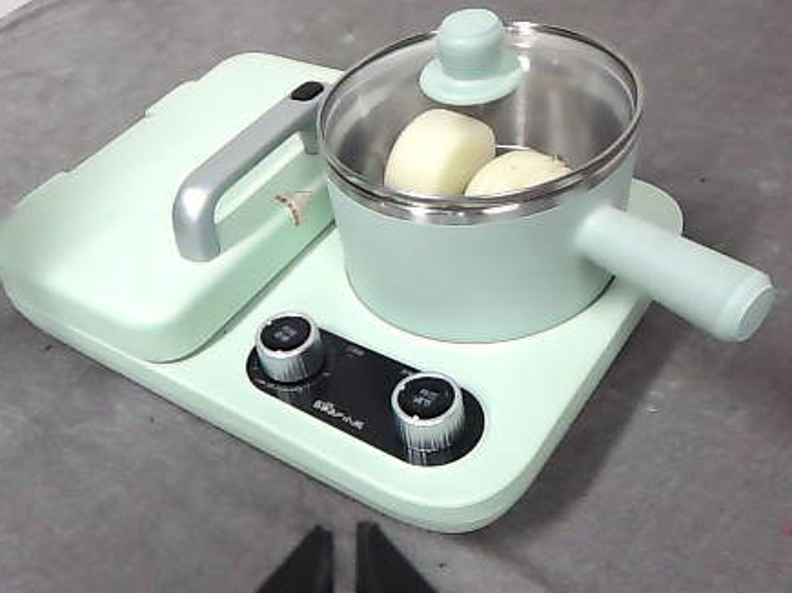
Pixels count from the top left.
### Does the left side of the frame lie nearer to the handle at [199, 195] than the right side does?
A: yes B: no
A: yes

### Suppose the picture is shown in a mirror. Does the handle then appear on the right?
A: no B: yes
B: yes

